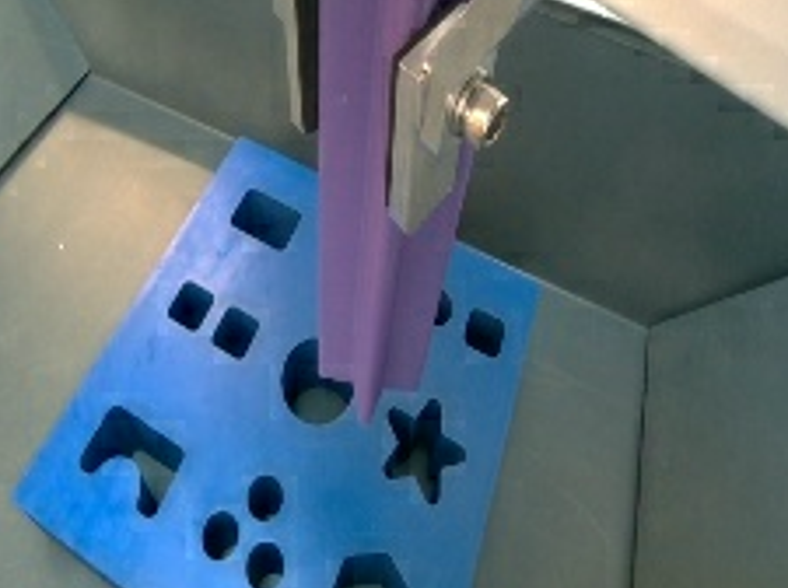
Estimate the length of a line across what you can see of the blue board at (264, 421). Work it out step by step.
True span ≈ 22.5 cm
Edge pixels: (110, 344), (480, 529)
Span in the image = √((480 - 110)² + (529 - 344)²) = 414 px
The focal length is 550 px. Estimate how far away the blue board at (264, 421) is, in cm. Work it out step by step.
Distance from the camera = focal length · true span / span in the image = 550 · 22.5 / 414 = 29.9 cm
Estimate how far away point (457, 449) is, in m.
0.307
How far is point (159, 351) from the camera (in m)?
0.325
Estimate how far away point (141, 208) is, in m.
0.438
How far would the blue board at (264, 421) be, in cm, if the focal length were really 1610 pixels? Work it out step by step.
Distance from the camera = focal length · true span / span in the image = 1610 · 22.5 / 414 = 87.5 cm
